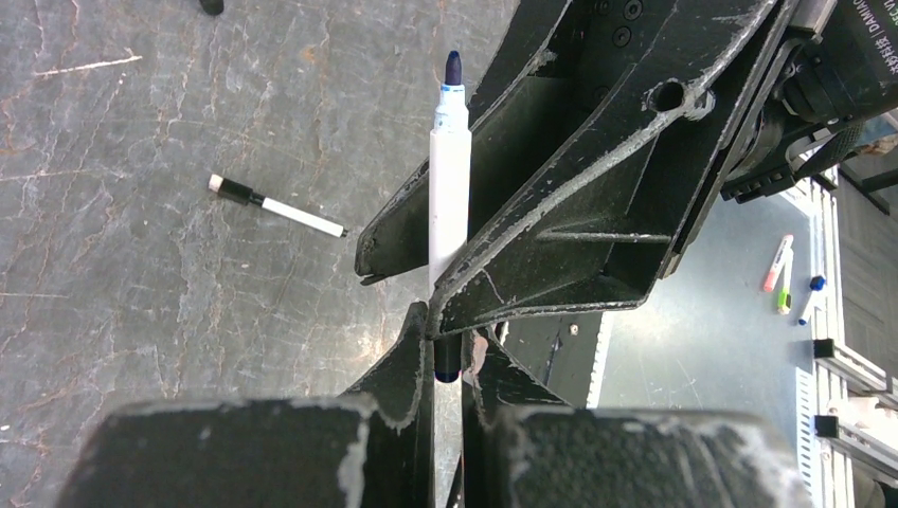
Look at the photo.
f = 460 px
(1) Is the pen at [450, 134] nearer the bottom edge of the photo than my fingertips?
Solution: No.
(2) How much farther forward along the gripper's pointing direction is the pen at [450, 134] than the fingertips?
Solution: 1.2 cm.
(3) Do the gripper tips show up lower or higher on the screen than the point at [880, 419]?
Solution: Higher.
